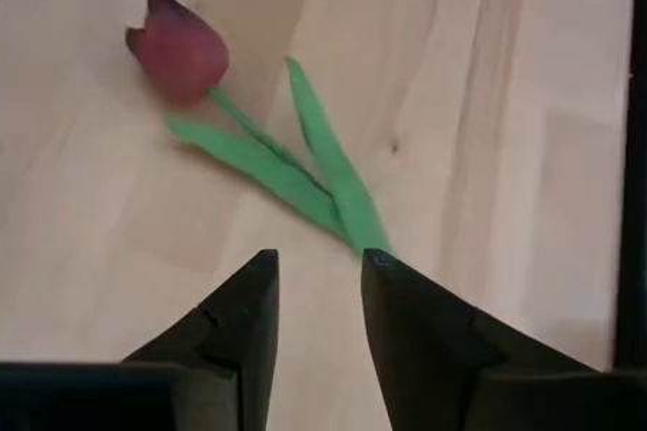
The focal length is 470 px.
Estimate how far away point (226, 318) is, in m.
0.07
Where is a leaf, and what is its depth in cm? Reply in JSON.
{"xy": [238, 151], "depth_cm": 21.1}
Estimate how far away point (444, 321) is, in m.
0.07
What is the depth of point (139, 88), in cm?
22.3
